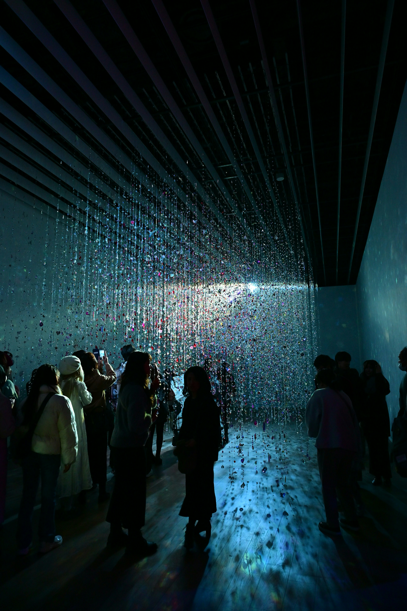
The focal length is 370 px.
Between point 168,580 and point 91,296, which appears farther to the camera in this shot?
point 91,296

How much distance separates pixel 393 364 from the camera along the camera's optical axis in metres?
5.89

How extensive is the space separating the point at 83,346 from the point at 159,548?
5.75 metres

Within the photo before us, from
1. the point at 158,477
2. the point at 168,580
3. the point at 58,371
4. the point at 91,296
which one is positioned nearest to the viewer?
the point at 168,580

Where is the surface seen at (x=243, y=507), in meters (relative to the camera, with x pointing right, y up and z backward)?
(0.35, -1.77, -3.25)

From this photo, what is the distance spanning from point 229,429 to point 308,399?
18.8ft

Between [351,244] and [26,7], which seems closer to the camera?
[26,7]

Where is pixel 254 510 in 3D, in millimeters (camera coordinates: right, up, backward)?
(436, -1755, -3168)

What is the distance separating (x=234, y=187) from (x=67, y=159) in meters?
2.82

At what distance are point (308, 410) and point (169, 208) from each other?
17.8ft

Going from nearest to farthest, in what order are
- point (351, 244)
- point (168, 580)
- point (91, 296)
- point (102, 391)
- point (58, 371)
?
1. point (168, 580)
2. point (58, 371)
3. point (102, 391)
4. point (91, 296)
5. point (351, 244)

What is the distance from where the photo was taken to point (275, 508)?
322 cm

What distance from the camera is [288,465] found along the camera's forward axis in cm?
471

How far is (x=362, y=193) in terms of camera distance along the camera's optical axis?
6.78 metres

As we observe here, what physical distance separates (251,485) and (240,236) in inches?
236

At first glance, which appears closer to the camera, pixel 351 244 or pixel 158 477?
pixel 158 477

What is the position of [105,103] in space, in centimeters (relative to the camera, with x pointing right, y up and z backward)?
(-121, 248, -456)

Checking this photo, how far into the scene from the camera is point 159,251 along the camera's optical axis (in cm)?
907

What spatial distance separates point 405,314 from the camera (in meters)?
4.64

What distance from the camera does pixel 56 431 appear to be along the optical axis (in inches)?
98.2

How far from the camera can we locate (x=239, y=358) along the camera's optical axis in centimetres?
1136

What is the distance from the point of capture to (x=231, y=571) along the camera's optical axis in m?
2.17

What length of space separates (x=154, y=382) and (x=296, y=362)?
10110 mm
